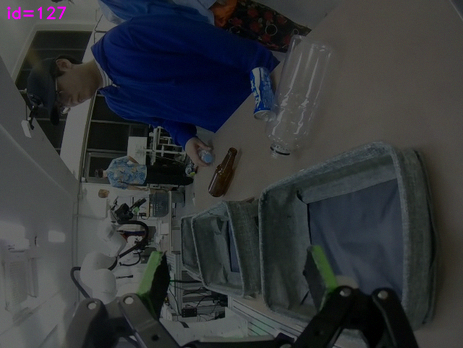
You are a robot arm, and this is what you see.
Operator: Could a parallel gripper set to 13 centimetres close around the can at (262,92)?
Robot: yes
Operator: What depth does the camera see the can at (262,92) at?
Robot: 57.9 centimetres
